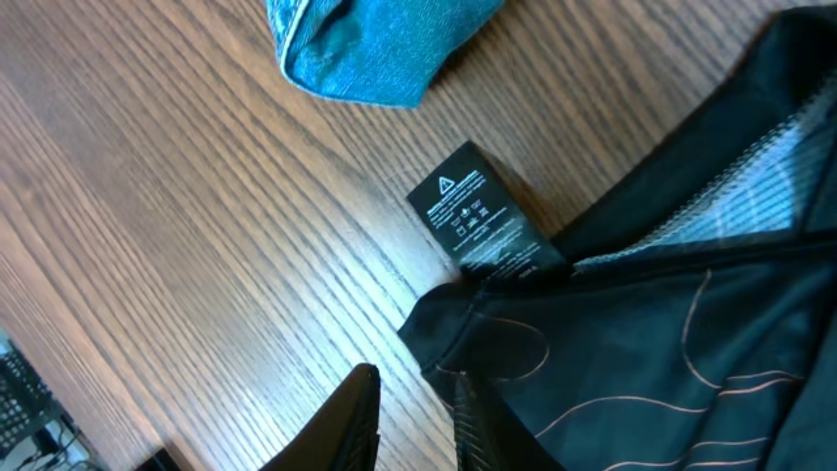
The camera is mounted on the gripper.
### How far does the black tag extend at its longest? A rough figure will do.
~5 centimeters

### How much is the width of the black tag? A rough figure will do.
~3 centimeters

